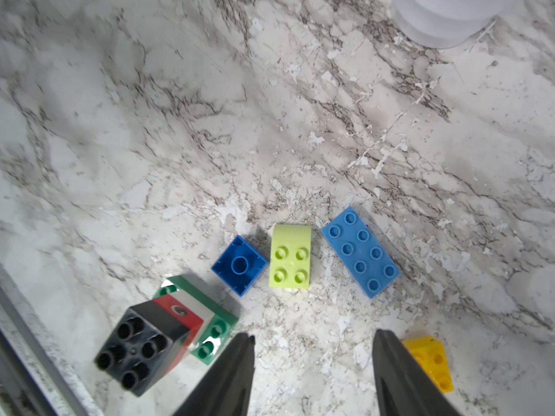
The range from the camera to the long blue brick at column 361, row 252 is 7.4 in.
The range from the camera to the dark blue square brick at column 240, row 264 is 7.9 in.
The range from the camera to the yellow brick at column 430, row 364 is 6.7 in.
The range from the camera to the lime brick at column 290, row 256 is 7.6 in.
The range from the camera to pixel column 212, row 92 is 9.7 in.
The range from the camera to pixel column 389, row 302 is 7.8 in.
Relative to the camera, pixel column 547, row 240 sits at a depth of 7.4 in.
